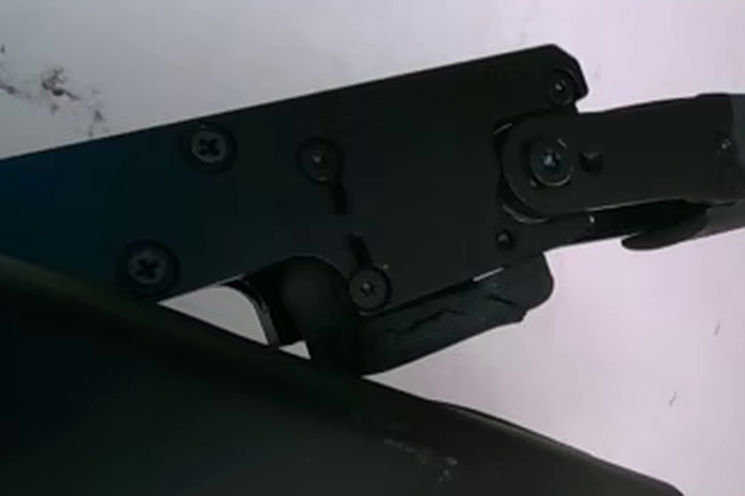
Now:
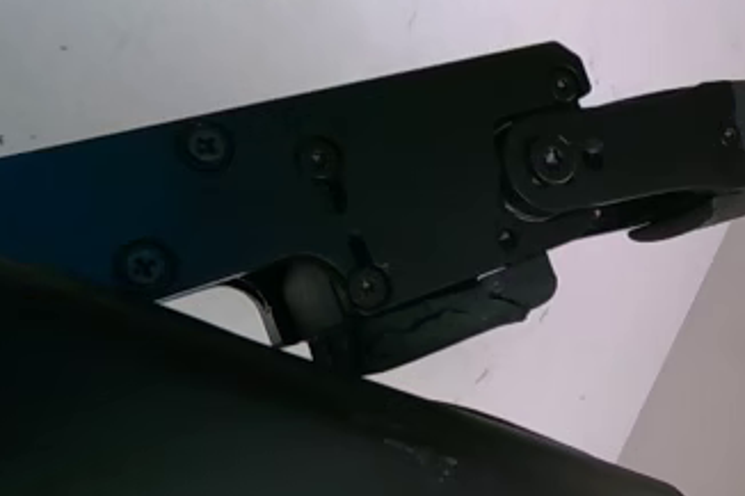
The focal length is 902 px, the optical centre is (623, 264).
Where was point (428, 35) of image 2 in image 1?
[613, 75]
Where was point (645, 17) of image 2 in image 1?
out of view
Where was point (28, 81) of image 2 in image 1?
hidden
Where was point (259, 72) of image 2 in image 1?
hidden
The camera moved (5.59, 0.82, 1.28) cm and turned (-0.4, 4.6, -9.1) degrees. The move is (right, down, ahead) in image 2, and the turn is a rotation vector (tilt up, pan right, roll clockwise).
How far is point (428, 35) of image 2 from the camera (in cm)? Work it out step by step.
Match in image 1: (613, 75)
Lens distortion: small
Without the rotation = (613, 75) rotated by (0.4, -4.6, 9.1) degrees = (571, 63)
Disparity in x = 571 - 428 = 143 px
Pixels from centre = 571 - 623 = -52 px
Depth = (focal length * move right - pixels from centre * move ahead) / disparity = (902 * 5.59 - (-52) * 1.28) / 143 = (5042.18 - (-66.56)) / 143 = 5108.74 / 143 = 35.7 cm
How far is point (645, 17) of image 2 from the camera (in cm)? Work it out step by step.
Match in image 1: out of view, so can't triangulate
Depth by eye ~ 50.6 cm
